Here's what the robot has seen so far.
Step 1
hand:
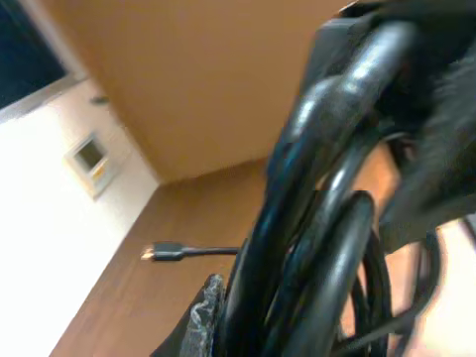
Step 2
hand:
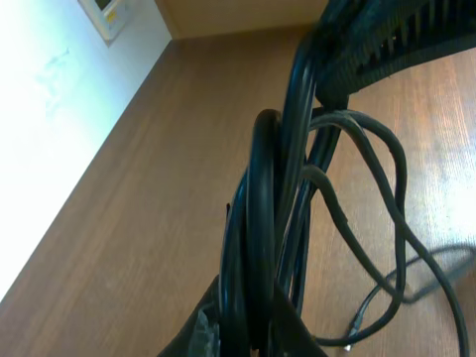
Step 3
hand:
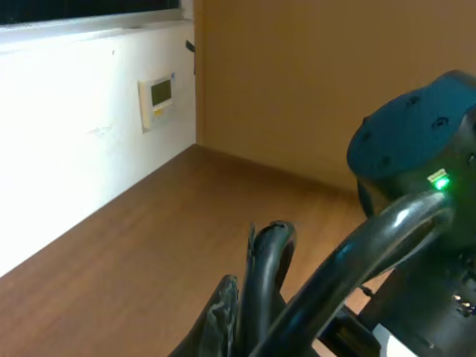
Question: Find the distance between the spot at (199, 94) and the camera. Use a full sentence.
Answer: The range from the camera to the spot at (199, 94) is 0.995 meters.

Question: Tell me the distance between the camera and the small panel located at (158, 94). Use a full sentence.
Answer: The camera sees the small panel located at (158, 94) at a depth of 0.826 meters.

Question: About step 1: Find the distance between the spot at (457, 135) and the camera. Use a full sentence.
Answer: From where the picture was taken, the spot at (457, 135) is about 0.093 meters away.

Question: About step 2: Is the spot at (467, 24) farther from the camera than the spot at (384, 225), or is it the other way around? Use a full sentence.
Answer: Comparing the spot at (384, 225) and the spot at (467, 24), the more distant object is the spot at (384, 225).

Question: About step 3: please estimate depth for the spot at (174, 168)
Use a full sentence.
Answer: The depth of the spot at (174, 168) is 0.940 meters.

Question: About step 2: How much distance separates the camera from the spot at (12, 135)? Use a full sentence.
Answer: The estimated depth of the spot at (12, 135) from the camera is 0.561 meters.

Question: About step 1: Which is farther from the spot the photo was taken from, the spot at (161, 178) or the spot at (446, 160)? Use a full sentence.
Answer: For the spot at (161, 178) versus the spot at (446, 160), the deeper object is the spot at (161, 178).

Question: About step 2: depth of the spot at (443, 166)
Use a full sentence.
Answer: Seen from the camera, the spot at (443, 166) lies at a depth of 0.465 meters.

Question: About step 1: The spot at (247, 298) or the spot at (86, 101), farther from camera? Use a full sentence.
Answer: For the spot at (247, 298) versus the spot at (86, 101), the deeper object is the spot at (86, 101).

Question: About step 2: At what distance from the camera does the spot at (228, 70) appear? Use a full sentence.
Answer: Seen from the camera, the spot at (228, 70) lies at a depth of 0.788 meters.

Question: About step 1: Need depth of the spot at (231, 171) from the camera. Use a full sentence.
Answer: The distance from the camera to the spot at (231, 171) is 0.933 meters.

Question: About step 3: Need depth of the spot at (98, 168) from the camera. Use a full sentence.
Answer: The estimated depth of the spot at (98, 168) from the camera is 0.732 meters.

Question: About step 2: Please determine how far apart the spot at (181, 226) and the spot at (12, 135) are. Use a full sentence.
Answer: The spot at (12, 135) lies at a distance from the spot at (181, 226) of about 0.329 meters.

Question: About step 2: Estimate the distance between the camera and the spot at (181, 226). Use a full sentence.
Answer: Measured from the camera, the spot at (181, 226) is 0.541 meters away.

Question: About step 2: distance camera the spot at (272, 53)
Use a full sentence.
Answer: Along the camera's viewing axis, the spot at (272, 53) is 0.777 meters out.

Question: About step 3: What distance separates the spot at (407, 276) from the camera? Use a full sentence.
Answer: The scene depth at the spot at (407, 276) is 0.176 meters.

